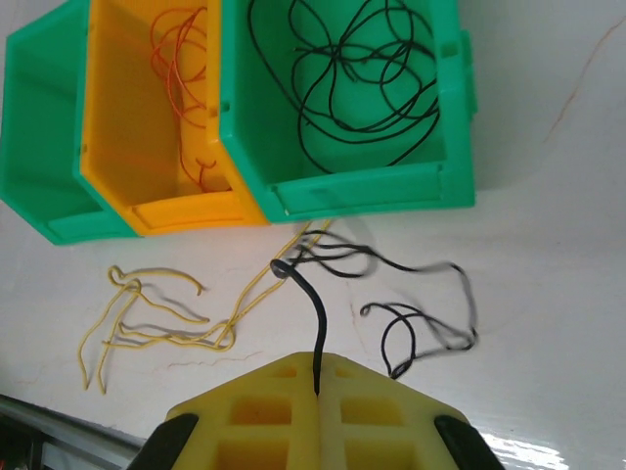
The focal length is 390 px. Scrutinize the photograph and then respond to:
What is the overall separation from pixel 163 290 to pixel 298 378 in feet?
0.913

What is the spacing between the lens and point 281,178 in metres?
0.235

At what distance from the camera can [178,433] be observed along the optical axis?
5.8cm

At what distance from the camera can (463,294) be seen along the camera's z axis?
21.5 cm

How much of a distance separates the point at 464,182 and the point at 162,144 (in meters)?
0.237

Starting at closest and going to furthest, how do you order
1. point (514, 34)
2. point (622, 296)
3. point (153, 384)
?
point (622, 296), point (514, 34), point (153, 384)

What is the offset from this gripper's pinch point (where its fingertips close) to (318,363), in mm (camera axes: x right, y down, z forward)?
(0, -6, -11)

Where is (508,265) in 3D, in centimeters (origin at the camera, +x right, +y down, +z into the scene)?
(10.6, 1.7, 20.5)

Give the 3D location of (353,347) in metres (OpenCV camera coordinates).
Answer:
(0.027, 0.071, 0.243)

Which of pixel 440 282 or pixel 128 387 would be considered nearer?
pixel 440 282

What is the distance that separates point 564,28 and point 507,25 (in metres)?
0.029

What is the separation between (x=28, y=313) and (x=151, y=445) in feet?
1.542

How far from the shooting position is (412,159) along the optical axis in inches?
9.01

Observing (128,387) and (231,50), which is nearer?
(231,50)

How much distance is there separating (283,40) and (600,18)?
17.4cm

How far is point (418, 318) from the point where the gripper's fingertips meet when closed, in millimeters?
146

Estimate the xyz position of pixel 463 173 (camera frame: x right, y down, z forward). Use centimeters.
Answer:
(7.0, -2.8, 17.7)

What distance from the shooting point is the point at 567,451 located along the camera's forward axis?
186 mm

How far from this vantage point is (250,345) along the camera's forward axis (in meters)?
0.279

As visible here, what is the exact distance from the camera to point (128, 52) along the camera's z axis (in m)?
0.286

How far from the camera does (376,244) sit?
0.791ft

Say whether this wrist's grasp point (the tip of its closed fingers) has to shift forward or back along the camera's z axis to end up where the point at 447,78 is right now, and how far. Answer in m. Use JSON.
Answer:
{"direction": "forward", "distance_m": 0.058}

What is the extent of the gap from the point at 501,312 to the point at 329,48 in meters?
0.200

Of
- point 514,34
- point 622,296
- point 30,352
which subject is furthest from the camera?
point 30,352

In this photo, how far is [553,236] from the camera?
0.197 m

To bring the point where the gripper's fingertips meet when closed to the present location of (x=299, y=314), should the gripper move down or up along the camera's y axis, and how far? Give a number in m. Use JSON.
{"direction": "down", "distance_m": 0.021}

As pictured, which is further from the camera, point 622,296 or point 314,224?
point 314,224
